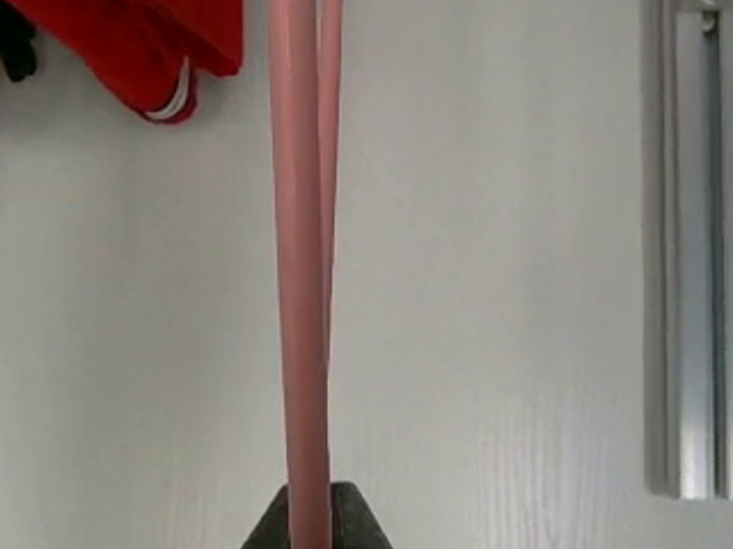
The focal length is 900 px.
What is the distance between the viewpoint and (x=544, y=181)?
19.60 inches

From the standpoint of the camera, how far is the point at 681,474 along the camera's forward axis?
1.439 ft

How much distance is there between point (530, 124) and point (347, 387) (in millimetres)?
175

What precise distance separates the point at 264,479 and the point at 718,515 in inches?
9.44

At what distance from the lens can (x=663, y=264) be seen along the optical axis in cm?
48.5

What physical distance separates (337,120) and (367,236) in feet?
0.22

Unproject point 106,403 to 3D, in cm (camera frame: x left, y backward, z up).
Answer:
(14.1, -47.8, -7.0)

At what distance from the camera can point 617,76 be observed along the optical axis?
19.99 inches

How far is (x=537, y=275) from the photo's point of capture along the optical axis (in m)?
0.49

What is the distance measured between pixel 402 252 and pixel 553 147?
0.330ft

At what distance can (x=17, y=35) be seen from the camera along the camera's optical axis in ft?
1.53

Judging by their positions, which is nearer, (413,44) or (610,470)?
(610,470)

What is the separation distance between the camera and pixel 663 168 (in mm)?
487

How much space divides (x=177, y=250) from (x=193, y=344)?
0.05m

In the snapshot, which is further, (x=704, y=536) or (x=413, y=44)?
(x=413, y=44)

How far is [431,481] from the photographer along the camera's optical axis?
0.47m

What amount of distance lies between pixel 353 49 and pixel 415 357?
175 mm

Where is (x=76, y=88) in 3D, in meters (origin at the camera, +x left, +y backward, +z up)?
(0.162, -0.511, 0.104)

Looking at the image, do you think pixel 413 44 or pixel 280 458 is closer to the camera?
pixel 280 458

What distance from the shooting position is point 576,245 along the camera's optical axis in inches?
19.33

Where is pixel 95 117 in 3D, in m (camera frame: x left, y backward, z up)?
(0.151, -0.508, 0.087)
